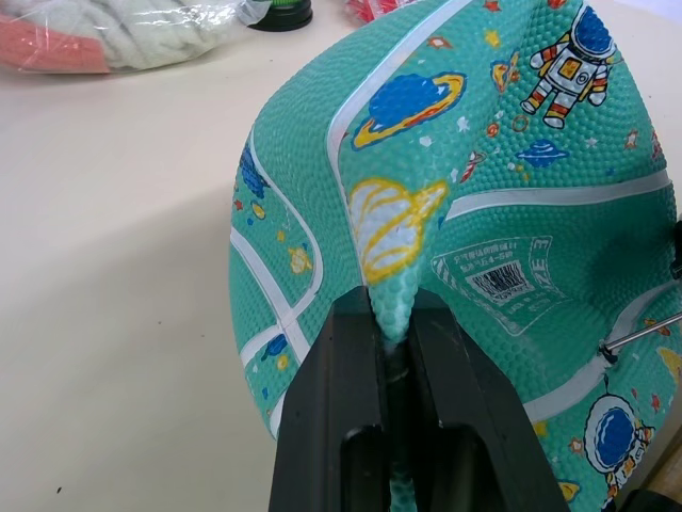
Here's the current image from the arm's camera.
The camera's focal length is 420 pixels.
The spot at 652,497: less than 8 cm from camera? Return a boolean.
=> False
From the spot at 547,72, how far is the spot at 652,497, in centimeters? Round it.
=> 17 cm.
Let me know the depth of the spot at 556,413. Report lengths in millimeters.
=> 110 mm.
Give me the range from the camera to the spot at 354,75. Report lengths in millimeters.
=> 100 mm.
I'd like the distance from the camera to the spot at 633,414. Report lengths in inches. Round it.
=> 5 in.
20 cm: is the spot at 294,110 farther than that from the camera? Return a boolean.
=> False
